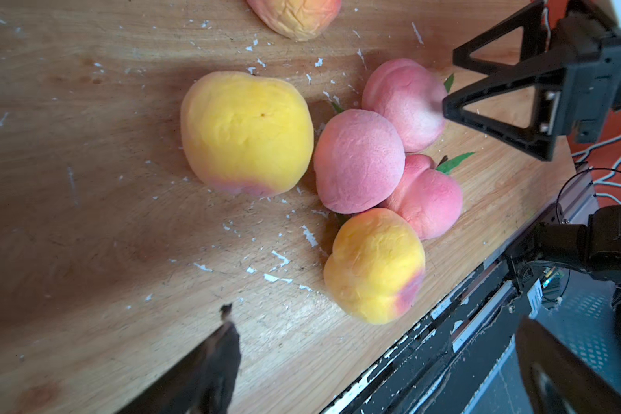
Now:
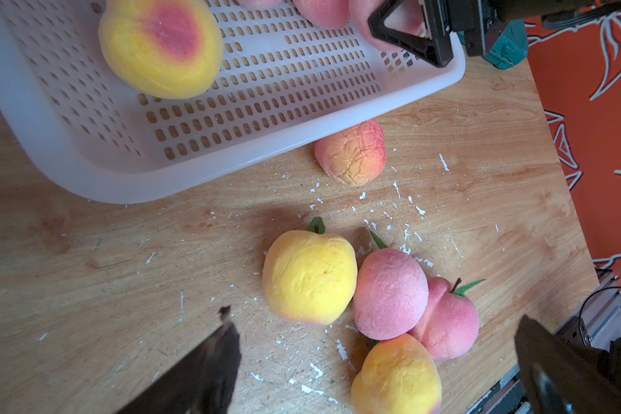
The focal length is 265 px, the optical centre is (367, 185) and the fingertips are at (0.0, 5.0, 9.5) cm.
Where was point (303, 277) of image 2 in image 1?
[231, 120]
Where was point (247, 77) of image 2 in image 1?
out of view
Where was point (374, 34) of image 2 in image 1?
out of view
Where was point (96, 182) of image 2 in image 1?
out of view
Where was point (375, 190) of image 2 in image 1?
[335, 58]
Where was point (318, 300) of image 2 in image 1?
[257, 151]
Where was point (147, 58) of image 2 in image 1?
out of view
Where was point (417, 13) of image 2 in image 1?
out of view
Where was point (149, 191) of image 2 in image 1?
out of view
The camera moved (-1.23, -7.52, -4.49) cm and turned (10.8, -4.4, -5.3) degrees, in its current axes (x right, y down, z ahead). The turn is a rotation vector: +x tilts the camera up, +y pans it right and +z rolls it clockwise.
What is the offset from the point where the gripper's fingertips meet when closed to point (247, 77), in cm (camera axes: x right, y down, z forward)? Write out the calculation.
Same point in image 1: out of view, so can't triangulate
Depth ≈ 27.1 cm
Right of the camera ≈ -12.3 cm
Down from the camera ≈ -10.3 cm
From the fingertips = (right, down, depth) − fingertips = (-12.3, -10.3, 27.1) − (0.0, 5.0, 9.5) = (-12.3, -15.3, 17.6) cm
If I closed now, would that point be between the fingertips? no
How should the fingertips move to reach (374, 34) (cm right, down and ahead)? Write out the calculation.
Same point in image 1: out of view, so can't triangulate
Depth ≈ 23.4 cm
Right of the camera ≈ 0.5 cm
Down from the camera ≈ -12.5 cm
From the fingertips = (right, down, depth) − fingertips = (0.5, -12.5, 23.4) − (0.0, 5.0, 9.5) = (0.5, -17.5, 13.9) cm
If I closed now, would that point be between the fingertips? no
